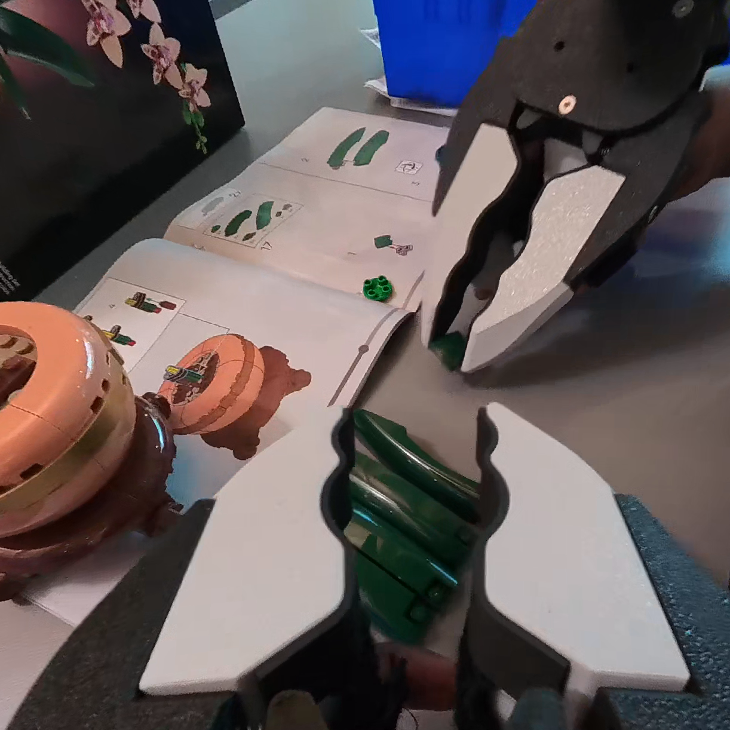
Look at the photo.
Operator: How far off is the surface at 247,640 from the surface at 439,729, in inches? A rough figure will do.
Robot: Approx. 4 in.
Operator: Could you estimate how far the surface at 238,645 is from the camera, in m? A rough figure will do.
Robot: Approx. 0.06 m.
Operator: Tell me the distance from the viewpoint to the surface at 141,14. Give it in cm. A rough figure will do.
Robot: Approx. 34 cm.
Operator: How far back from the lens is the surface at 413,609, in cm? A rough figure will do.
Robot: Approx. 15 cm.
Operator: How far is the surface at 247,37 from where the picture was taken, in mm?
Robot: Approx. 577 mm.
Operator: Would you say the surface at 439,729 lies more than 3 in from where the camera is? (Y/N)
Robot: Y.
